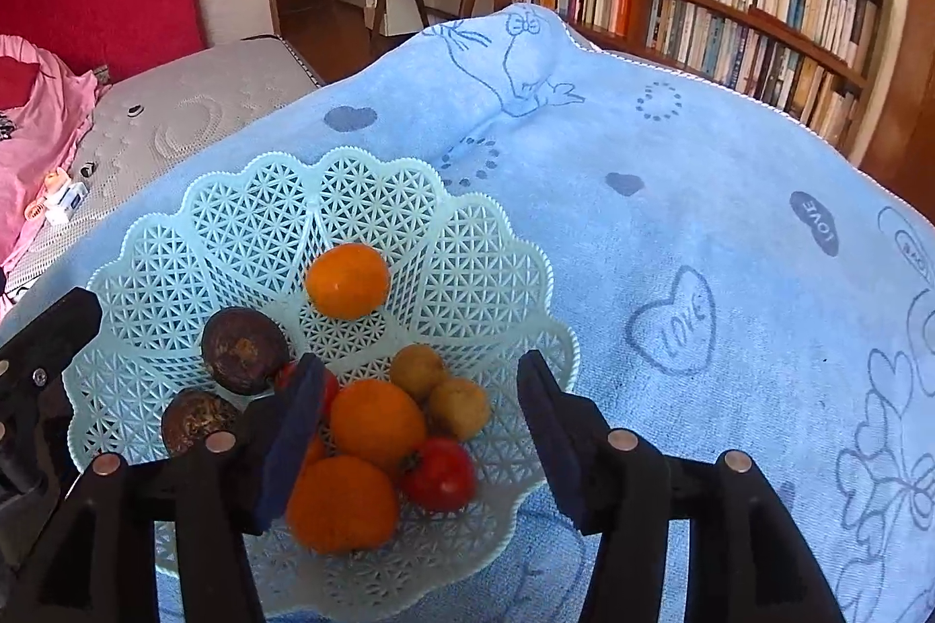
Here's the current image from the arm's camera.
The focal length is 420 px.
**To tow the blue towel at (748, 294) toward the nearer side edge of the picture, do you pull it left?**
no

**Which side edge, left or right, would the blue towel at (748, 294) leave the frame through if it took the longest horizontal path out?**
left

